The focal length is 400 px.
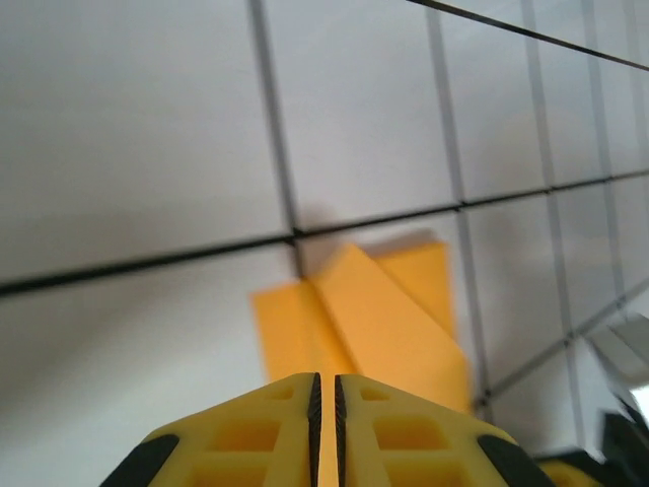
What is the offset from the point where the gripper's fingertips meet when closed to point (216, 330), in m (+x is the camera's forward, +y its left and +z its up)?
(0.030, 0.034, 0.008)

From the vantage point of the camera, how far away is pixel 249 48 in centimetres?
13.4

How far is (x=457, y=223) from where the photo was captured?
0.198 meters

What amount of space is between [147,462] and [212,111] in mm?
100

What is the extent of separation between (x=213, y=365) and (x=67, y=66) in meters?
0.091

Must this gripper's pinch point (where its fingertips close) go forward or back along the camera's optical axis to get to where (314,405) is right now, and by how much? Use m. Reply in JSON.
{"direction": "back", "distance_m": 0.018}

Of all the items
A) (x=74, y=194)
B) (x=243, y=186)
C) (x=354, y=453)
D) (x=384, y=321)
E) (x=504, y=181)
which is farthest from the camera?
(x=504, y=181)

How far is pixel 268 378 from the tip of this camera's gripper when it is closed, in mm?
45

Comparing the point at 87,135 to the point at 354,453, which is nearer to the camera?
the point at 354,453

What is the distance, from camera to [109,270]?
4.20 inches

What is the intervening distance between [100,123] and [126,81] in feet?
0.047

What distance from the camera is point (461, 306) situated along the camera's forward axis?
197mm

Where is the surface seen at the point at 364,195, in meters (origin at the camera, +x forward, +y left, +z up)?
(0.162, -0.017, 0.020)

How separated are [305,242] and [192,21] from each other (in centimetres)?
7.9

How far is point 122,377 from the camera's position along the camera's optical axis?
10.8cm

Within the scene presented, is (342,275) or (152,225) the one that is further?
(342,275)

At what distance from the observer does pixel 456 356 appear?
0.186 metres

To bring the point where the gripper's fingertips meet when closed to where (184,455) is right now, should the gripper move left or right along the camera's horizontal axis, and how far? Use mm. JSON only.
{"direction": "left", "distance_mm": 22}

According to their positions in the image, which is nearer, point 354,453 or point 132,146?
point 354,453

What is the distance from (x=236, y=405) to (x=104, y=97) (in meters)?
0.089

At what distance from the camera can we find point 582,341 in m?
0.278

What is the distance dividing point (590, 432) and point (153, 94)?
0.338m

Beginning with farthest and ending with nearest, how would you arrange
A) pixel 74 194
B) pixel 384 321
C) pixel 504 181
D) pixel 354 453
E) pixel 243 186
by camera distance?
pixel 504 181 → pixel 384 321 → pixel 243 186 → pixel 74 194 → pixel 354 453

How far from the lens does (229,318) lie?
12.6 centimetres

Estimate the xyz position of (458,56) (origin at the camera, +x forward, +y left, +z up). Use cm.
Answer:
(20.5, -7.0, 9.7)

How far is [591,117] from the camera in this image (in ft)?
1.000

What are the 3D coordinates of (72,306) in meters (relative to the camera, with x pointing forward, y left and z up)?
(0.101, 0.064, -0.016)
